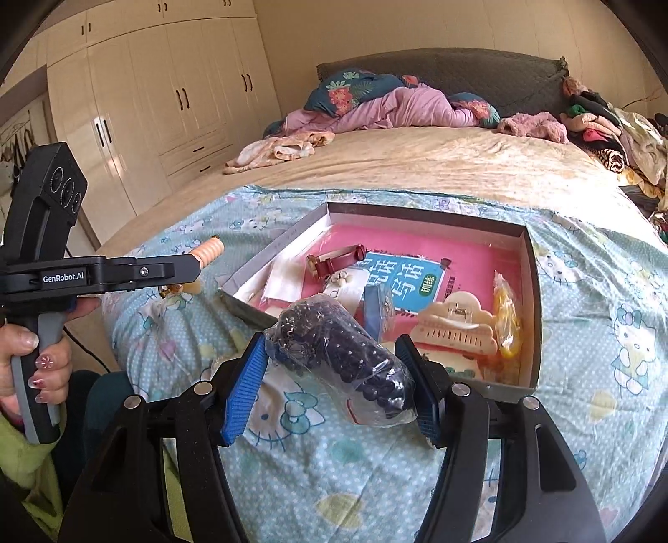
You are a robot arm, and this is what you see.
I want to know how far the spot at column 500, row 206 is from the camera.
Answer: Maybe 36.5 centimetres.
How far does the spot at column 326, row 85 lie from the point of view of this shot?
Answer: That's 118.1 centimetres.
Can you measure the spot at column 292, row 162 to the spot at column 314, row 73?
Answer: 198.6 centimetres or so.
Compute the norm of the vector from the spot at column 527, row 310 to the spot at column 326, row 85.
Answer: Straight line: 151.0 centimetres.
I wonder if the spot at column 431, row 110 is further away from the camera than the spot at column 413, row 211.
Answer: Yes
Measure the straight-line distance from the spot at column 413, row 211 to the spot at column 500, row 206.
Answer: 18.8 centimetres
